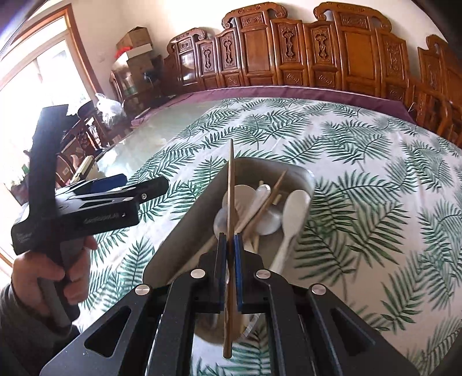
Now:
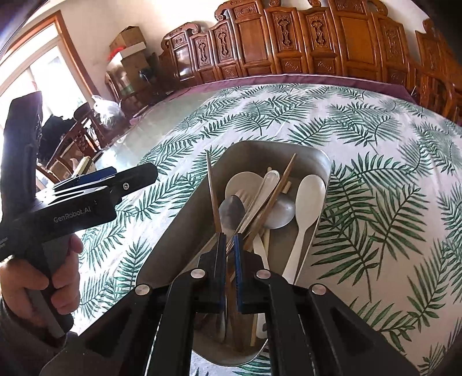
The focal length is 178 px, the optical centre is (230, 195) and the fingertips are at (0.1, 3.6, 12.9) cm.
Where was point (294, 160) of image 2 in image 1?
[284, 176]
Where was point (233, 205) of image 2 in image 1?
[229, 213]
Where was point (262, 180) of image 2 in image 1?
[255, 193]
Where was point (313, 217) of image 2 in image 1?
[298, 226]
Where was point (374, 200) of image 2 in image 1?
[355, 214]
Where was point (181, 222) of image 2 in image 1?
[182, 227]
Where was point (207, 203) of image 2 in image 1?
[206, 211]
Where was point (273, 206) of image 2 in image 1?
[263, 215]
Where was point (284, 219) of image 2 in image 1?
[272, 227]
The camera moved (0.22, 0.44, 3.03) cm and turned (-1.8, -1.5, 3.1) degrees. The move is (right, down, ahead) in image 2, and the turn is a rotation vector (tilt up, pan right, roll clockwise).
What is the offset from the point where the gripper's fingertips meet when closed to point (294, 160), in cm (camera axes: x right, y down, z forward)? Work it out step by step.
Match in image 1: (284, 176)
Lens distortion: small
Without the rotation = (284, 176) rotated by (1.8, 1.5, -3.1) degrees = (288, 167)
Parallax in y = 167 - 160 = 7 px, too small to triangulate
Estimated depth ≈ 18.3 cm
Right of the camera ≈ 7.0 cm
Down from the camera ≈ -3.8 cm
From the fingertips = (right, down, depth) - fingertips = (7.0, -3.8, 18.3) - (0.1, 3.6, 12.9) = (6.9, -7.4, 5.4) cm
Between the fingers? no
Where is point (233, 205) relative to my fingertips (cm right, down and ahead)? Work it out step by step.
Match in image 1: (229, 213)
Lens distortion: small
Without the rotation = (229, 213) rotated by (1.8, 1.5, -3.1) degrees = (234, 207)
Parallax in y = 207 - 205 = 2 px, too small to triangulate
Estimated depth ≈ 16.6 cm
Right of the camera = (x - centre x) · depth / focal length = (233 - 230) · 16.6 / 178 = 0.3 cm
Down from the camera = (y - centre y) · depth / focal length = (205 - 195) · 16.6 / 178 = 0.9 cm
From the fingertips = (right, down, depth) - fingertips = (0.3, 0.9, 16.6) - (0.1, 3.6, 12.9) = (0.2, -2.7, 3.7) cm
Between the fingers? no
